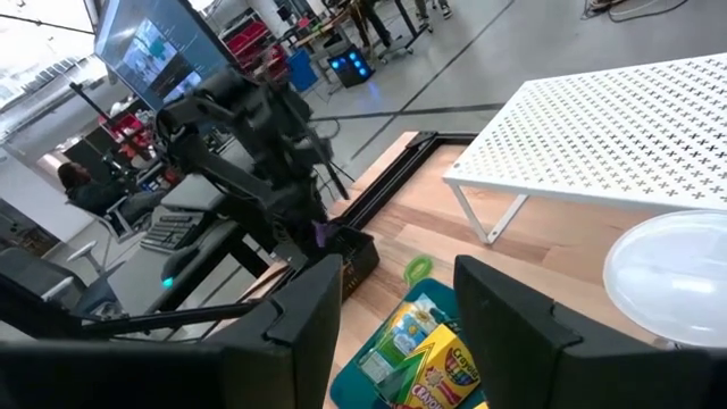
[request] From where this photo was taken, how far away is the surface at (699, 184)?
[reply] The distance between the lens and the surface at (699, 184) is 287 mm.
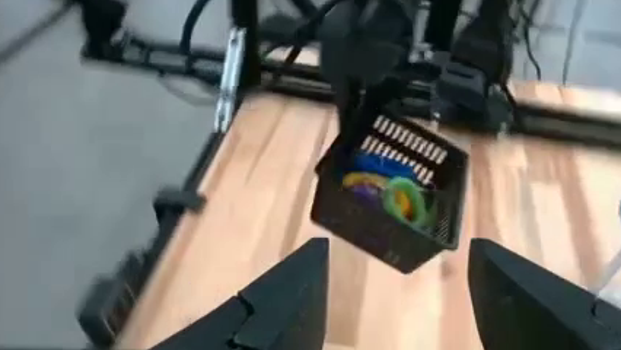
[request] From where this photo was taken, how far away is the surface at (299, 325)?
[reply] The distance between the lens and the surface at (299, 325) is 75 mm.
